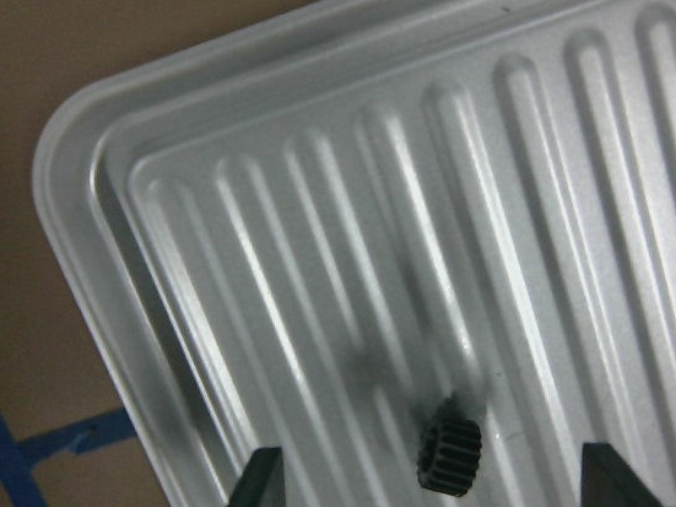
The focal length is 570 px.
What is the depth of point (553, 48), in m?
0.156
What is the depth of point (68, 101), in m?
0.144
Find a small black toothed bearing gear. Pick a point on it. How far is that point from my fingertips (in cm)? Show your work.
Where the fingertips would meet: at (429, 464), depth: about 16.0 cm
Small black toothed bearing gear: at (449, 458), depth: about 15.9 cm
Forward = object depth - fingertip depth = 15.9 - 16.0 = -0.1 cm
Right of the fingertips: about 0.5 cm
Down from the fingertips: about -0.2 cm
Straight-line distance = sqrt(forward^2 + right^2 + down^2) = sqrt((-0.1)^2 + 0.5^2 + (-0.2)^2) = 0.5 cm
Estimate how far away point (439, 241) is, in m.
0.165
